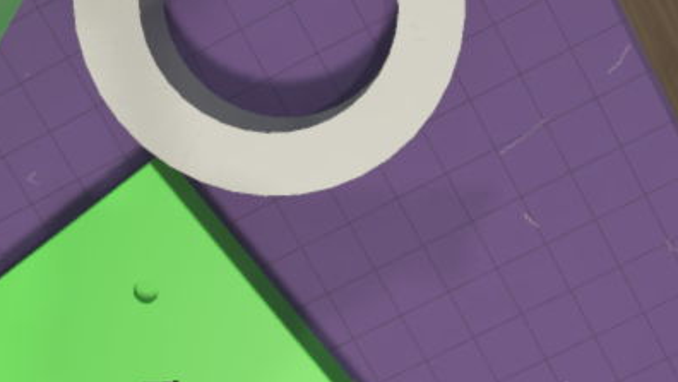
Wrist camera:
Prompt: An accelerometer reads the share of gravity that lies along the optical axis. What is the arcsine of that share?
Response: About 73°.

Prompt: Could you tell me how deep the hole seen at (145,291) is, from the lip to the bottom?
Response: About 3 millimetres.

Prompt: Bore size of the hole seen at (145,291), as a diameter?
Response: About 8 millimetres.

